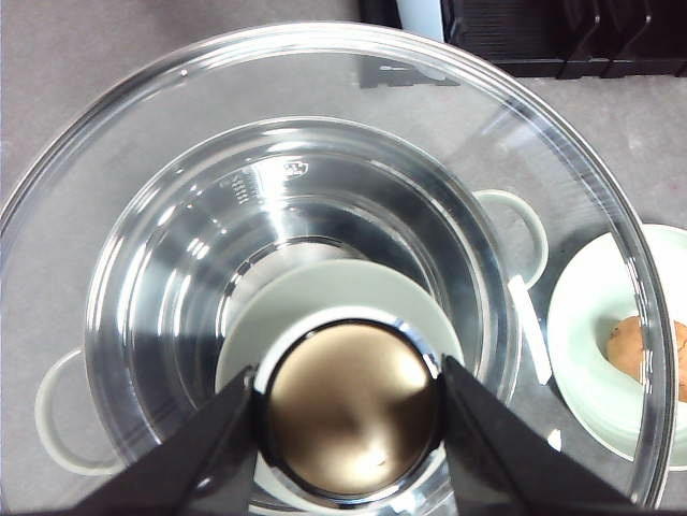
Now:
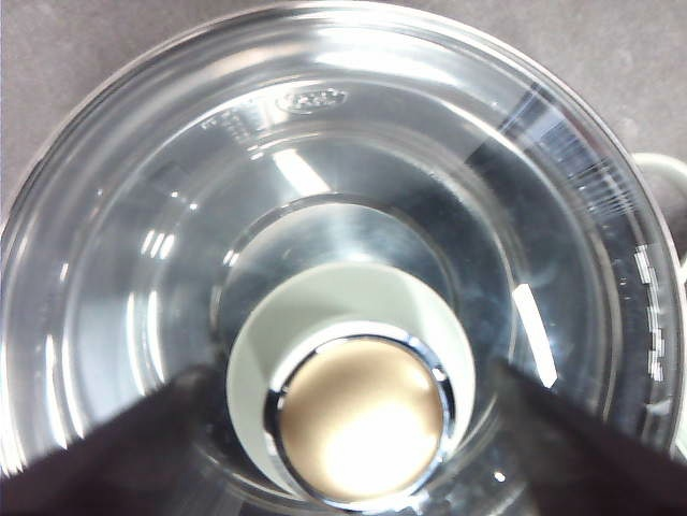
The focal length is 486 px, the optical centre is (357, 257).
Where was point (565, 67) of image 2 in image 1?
[461, 154]
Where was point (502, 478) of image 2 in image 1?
hidden
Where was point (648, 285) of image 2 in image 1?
[494, 263]
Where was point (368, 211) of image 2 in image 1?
[328, 245]
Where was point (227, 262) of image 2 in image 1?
[230, 283]
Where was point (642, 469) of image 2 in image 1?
on the gripper
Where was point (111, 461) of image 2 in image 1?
on the gripper
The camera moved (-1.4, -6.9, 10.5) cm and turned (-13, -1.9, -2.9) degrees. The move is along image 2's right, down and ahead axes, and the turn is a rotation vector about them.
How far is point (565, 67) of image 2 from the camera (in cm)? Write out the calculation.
In image 1: (461, 154)
Lens distortion: small
Without the rotation = (461, 154) rotated by (13, 1.9, 2.9) degrees = (495, 36)
Disparity in x = 495 - 565 = -70 px
Pixels from centre = 495 - 357 = 138 px
Depth = (focal length * move right - pixels from centre * move ahead) / disparity = (486 * (-1.4) - 138 * 10.5) / (-70) = (-680.4 - 1449) / (-70) = -2129.4 / (-70) = 30.4 cm
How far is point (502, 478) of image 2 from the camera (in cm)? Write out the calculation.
In image 1: hidden, so can't triangulate
Estimated depth ≈ 21.9 cm
